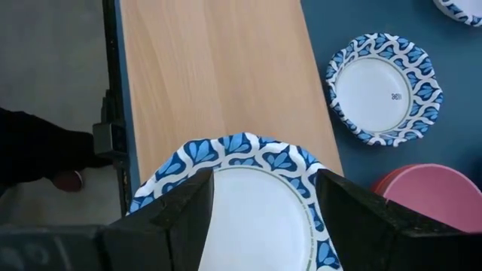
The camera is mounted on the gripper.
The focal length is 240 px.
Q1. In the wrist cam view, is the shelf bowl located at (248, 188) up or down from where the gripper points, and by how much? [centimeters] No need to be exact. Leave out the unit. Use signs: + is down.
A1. 6

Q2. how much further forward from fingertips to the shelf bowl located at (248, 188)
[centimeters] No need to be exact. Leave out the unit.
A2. 9

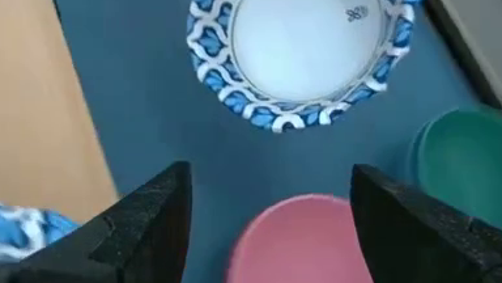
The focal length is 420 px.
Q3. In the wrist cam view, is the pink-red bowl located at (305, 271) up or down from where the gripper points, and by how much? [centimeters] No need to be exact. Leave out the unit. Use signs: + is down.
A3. 22

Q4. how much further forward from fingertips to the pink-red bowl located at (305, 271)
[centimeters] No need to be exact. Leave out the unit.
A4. 21

